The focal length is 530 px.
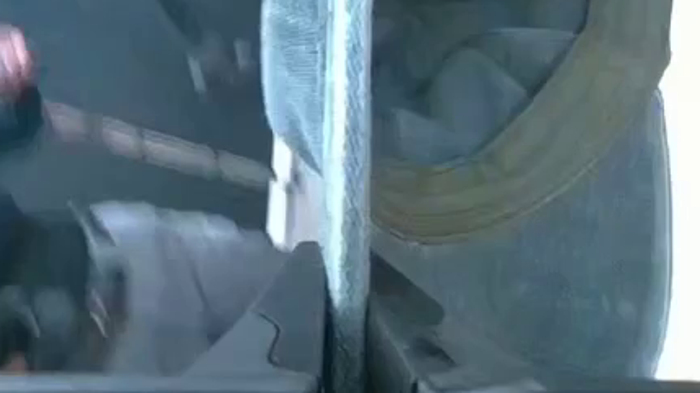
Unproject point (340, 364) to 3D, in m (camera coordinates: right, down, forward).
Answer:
(-0.002, 0.025, 0.080)

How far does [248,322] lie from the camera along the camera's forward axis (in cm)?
7.0

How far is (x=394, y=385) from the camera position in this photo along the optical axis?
0.225ft

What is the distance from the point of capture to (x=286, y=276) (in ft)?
0.28

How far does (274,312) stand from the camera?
0.07 m

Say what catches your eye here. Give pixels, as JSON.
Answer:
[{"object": "grey hat", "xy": [325, 139]}, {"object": "olive band", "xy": [547, 173]}]

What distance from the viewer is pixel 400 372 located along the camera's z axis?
6.6 cm

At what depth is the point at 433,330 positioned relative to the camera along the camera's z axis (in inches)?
2.77

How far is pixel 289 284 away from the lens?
82 millimetres

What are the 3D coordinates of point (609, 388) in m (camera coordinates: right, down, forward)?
(0.017, 0.013, 0.038)

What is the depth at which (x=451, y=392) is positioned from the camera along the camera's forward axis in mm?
56
